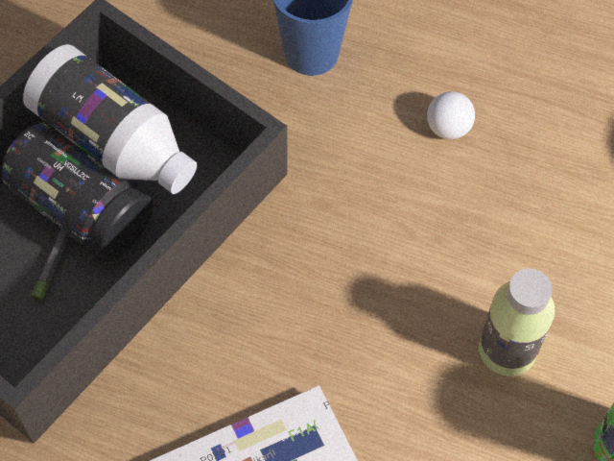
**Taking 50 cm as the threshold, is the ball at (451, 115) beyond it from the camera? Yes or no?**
Yes

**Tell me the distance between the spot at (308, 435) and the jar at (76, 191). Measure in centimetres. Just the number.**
25.7

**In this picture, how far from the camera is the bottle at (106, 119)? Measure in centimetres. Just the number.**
97.6

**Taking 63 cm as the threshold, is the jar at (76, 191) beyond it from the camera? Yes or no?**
Yes

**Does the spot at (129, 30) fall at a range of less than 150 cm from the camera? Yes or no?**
Yes

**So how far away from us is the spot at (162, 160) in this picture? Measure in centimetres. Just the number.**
98.1

